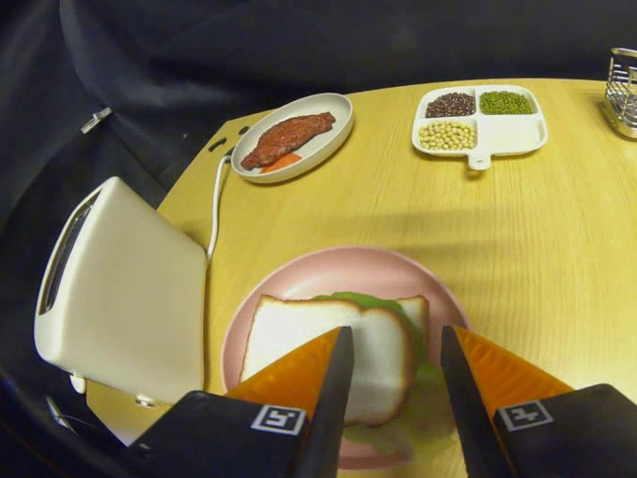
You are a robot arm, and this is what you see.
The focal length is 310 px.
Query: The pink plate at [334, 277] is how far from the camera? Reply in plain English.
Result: 9.9 inches, roughly.
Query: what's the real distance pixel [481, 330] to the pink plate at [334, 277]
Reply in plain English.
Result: It's about 4.9 inches.
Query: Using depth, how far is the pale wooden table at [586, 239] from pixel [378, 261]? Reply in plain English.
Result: 6.9 inches or so.
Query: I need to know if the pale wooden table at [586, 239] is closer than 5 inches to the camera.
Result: No.
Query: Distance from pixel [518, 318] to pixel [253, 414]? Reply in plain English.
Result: I get 7.5 inches.
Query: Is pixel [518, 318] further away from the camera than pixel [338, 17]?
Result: No.
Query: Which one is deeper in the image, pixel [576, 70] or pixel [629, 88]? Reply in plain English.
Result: Pixel [576, 70], by depth.
